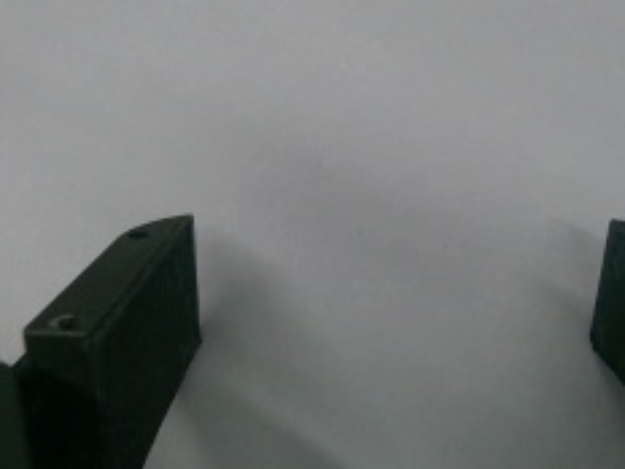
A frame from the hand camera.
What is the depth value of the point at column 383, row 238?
11.3 cm
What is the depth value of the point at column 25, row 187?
12.2 cm
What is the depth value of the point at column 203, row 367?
10.2 cm
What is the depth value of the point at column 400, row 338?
10.3 cm
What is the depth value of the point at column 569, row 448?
9.2 cm
